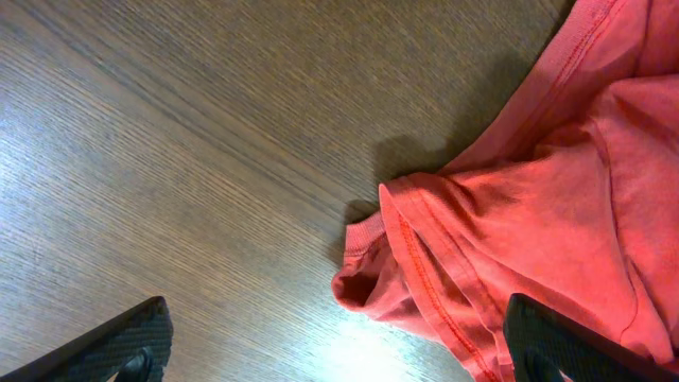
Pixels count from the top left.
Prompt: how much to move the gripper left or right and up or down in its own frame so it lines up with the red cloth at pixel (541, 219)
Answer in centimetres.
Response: 11.2 cm right and 2.5 cm down

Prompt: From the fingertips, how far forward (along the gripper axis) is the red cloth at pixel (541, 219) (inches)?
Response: around 3.7 in

